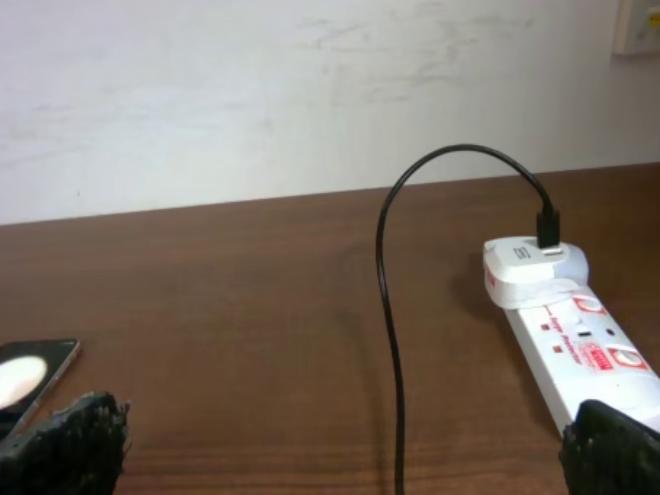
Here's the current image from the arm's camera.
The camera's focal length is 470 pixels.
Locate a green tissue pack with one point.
no green tissue pack visible
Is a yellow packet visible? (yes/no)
no
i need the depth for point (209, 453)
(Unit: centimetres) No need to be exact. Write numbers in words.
twenty-nine centimetres
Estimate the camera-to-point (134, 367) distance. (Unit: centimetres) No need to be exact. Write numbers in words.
thirty-seven centimetres
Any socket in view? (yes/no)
yes
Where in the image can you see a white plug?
(527, 266)
